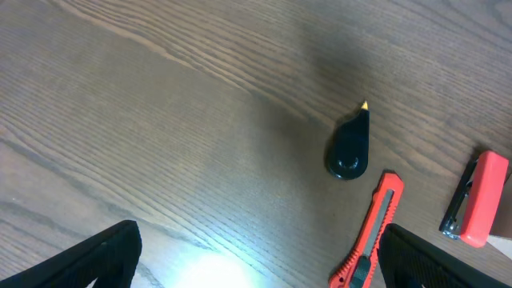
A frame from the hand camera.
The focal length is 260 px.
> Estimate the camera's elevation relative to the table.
307 mm.
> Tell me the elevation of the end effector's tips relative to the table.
208 mm.
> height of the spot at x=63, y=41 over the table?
0 mm.
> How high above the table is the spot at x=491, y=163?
31 mm.
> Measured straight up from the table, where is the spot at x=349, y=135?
17 mm.
